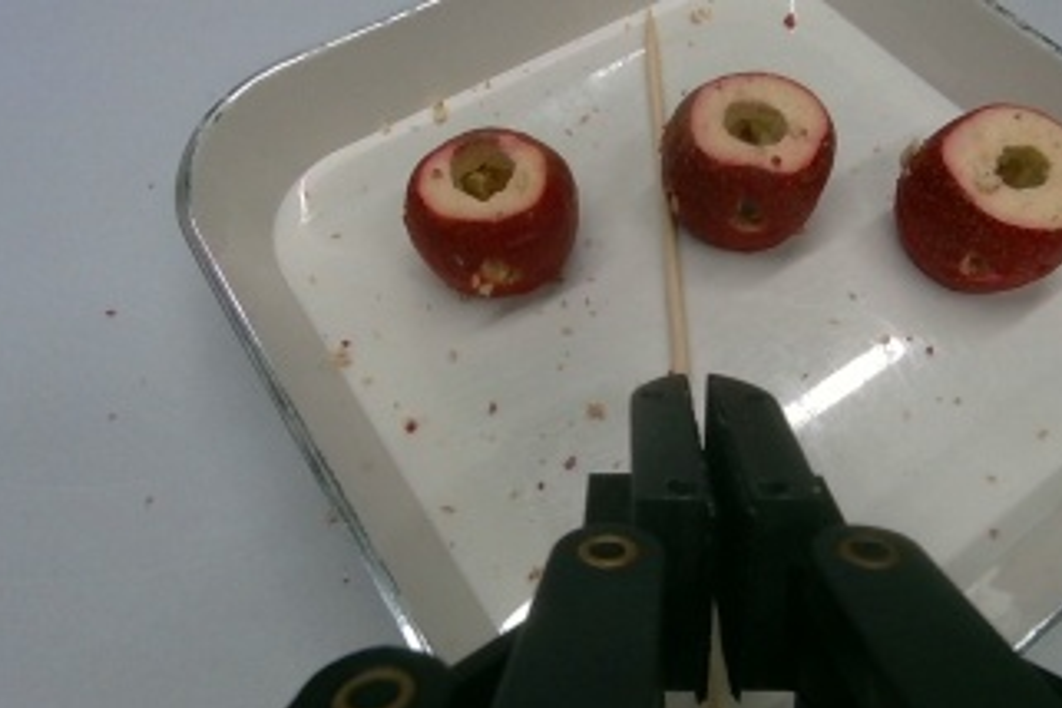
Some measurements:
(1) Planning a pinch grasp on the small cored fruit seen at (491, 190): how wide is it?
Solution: 2.8 cm
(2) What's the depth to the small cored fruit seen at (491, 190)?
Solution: 12.4 cm
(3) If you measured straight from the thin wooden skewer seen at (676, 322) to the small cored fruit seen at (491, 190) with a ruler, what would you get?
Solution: 3.9 cm
